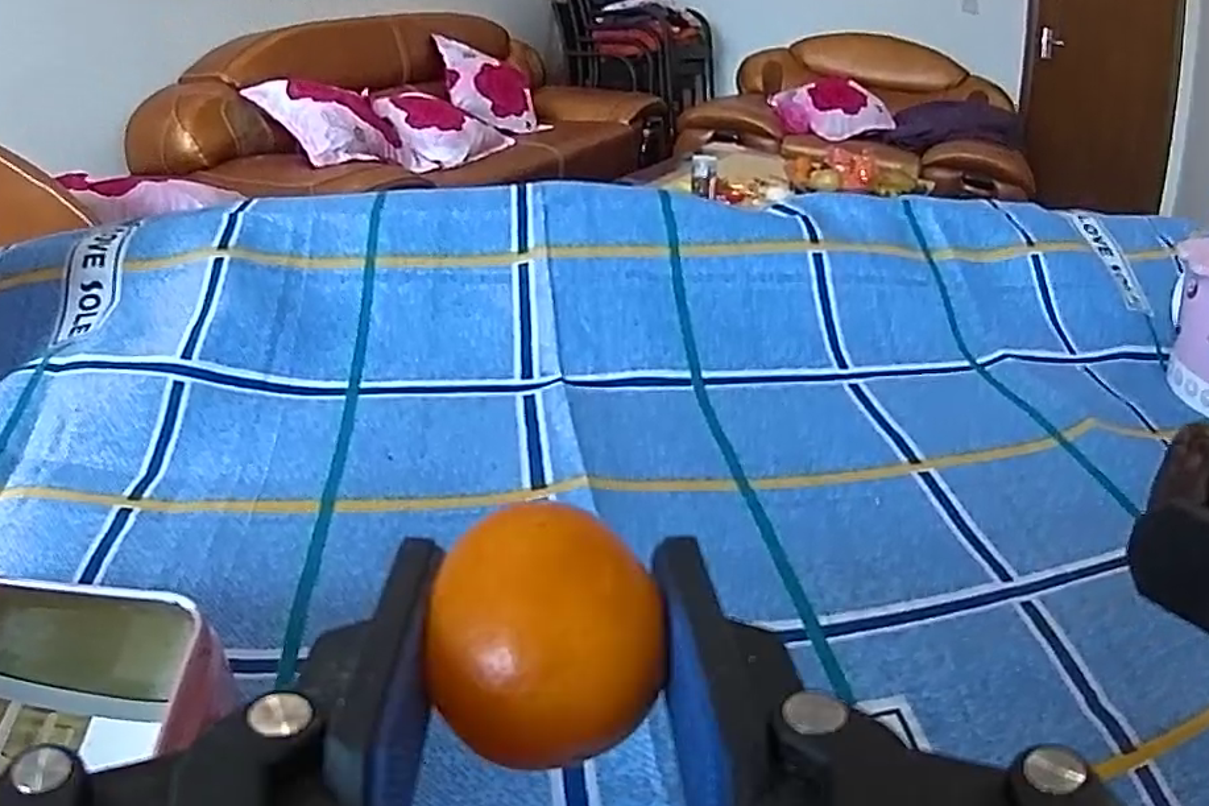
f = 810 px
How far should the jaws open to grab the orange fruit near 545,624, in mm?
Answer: Roughly 31 mm.
